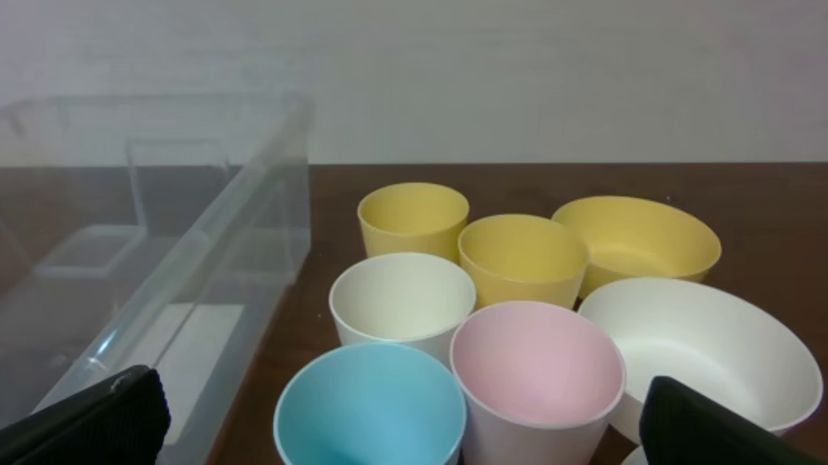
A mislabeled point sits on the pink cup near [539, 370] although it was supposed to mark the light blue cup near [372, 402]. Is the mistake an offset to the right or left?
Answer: right
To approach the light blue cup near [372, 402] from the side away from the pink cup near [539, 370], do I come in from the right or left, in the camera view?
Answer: left
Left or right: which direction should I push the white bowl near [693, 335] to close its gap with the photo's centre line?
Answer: left
